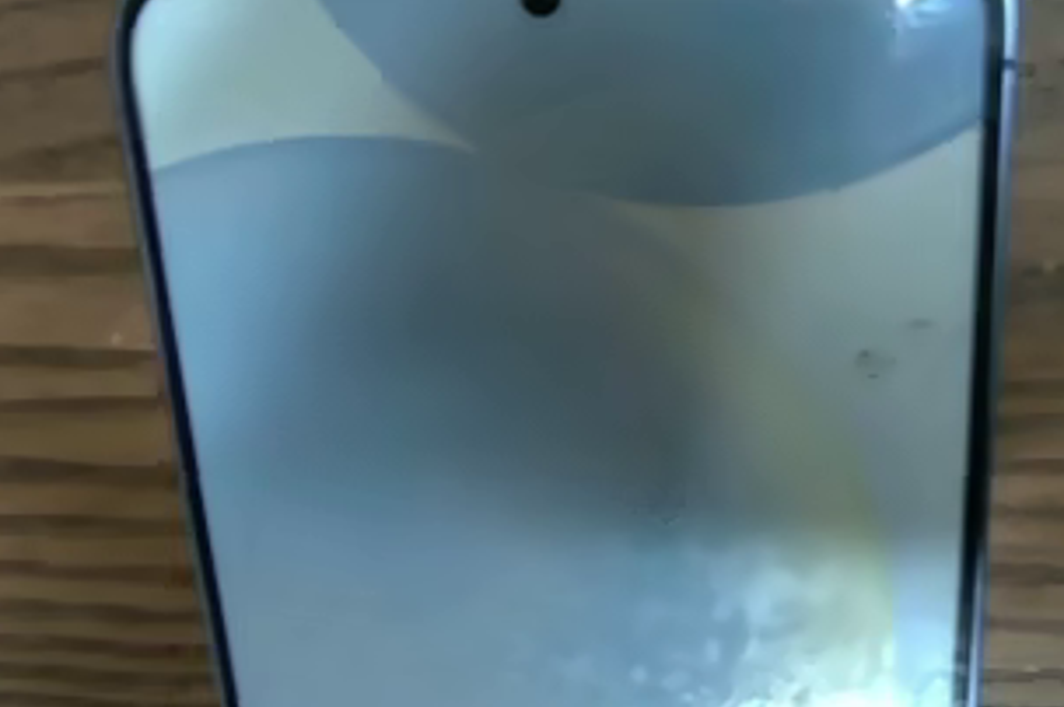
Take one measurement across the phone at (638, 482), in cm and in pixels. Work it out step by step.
Physical span: about 7.6 cm
Edges: (183, 482), (988, 482)
Span in the image = 988 - 183 = 805 px
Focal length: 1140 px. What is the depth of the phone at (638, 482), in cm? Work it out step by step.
Depth = focal length * physical span / span in the image = 1140 * 7.6 / 805 = 10.8 cm
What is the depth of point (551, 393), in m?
0.102
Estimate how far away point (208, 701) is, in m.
0.127
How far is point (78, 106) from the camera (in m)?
0.108
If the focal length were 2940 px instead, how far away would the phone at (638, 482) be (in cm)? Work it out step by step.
Depth = focal length * physical span / span in the image = 2940 * 7.6 / 805 = 27.8 cm
